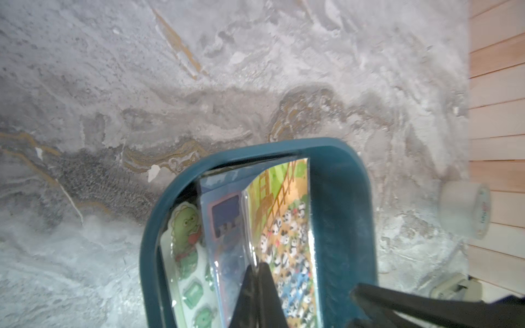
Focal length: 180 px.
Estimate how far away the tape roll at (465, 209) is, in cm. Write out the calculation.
True size ~ 9.6 cm
Edges: (462, 236), (467, 181)
Size in the image = sqrt((467 - 462)**2 + (236 - 181)**2) = 55 px
Depth = focal length * true size / size in the image = 180 * 9.6 / 55 = 31.4 cm
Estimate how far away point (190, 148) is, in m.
0.15
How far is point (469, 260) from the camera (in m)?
0.42
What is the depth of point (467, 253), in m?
0.41
